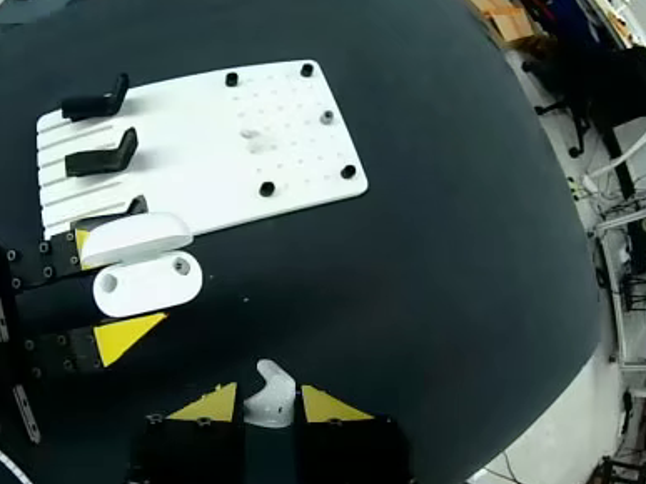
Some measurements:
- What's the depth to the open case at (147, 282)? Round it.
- 5 inches.
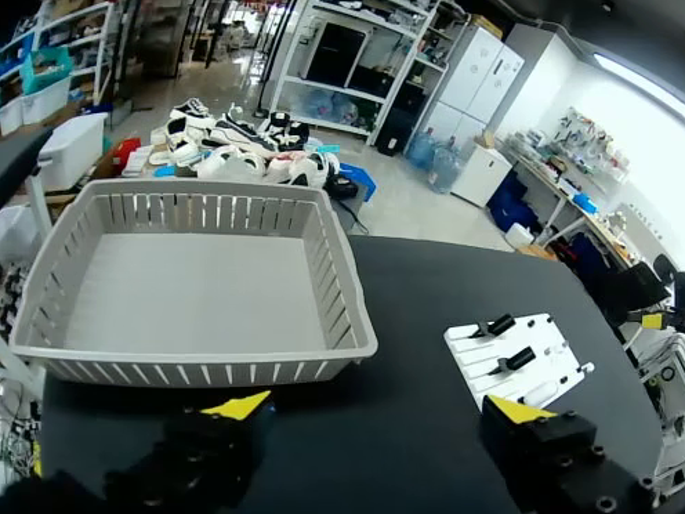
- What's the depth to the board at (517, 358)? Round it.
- 13 inches.
